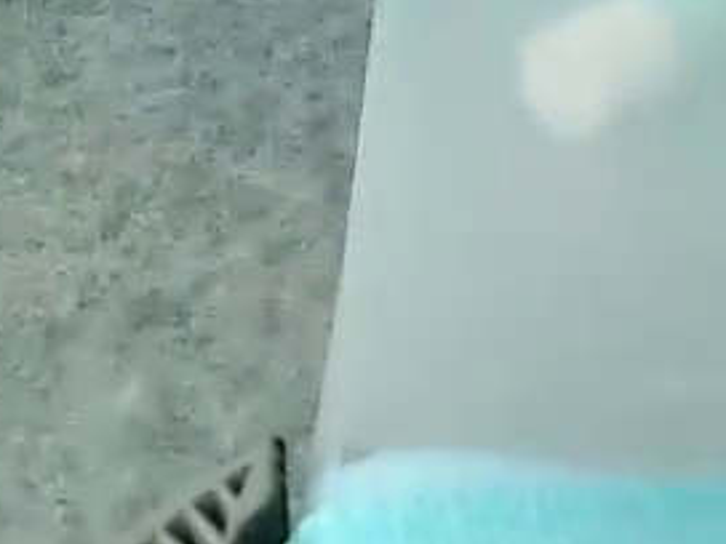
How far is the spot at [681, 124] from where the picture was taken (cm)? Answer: 22.4 cm, roughly.
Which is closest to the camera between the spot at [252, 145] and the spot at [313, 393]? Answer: That's the spot at [313, 393].
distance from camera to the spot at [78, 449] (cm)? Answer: Roughly 21.6 cm from the viewpoint.
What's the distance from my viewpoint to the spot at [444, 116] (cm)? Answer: About 23.1 cm from the camera.
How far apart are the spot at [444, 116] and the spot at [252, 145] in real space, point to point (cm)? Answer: About 4.7 cm, straight-line.
